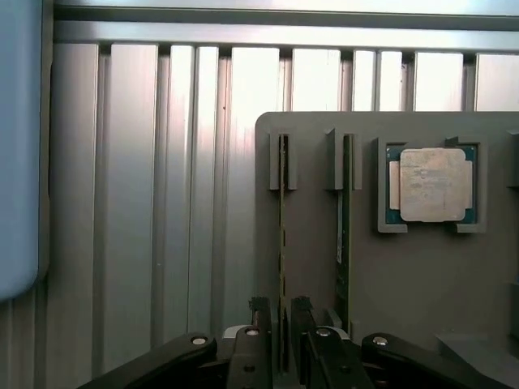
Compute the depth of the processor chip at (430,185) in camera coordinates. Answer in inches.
About 7.3 in.
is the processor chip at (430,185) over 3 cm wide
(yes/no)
Yes.
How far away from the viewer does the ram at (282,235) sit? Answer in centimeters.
About 18.1 cm.
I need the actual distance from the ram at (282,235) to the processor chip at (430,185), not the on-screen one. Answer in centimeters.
About 9.2 cm.
